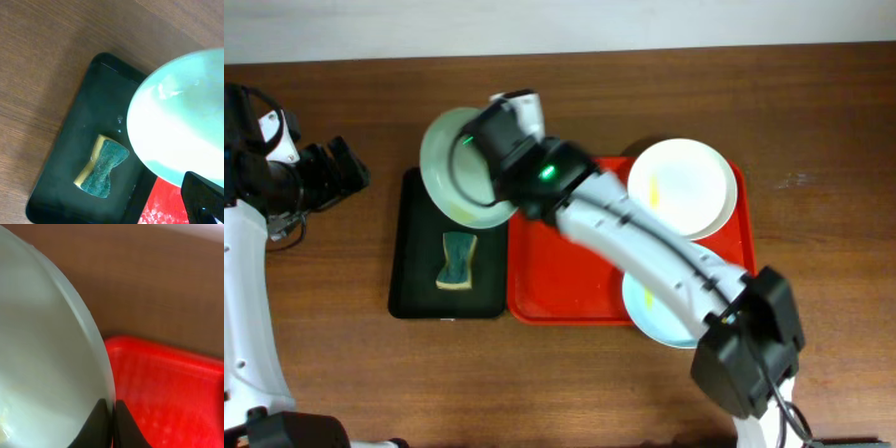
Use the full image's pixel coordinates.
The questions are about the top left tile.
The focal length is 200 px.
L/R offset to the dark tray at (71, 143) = 0.8 inches left
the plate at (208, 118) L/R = right
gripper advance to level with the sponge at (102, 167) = 7.1 inches
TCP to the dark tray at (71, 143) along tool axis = 8.0 inches
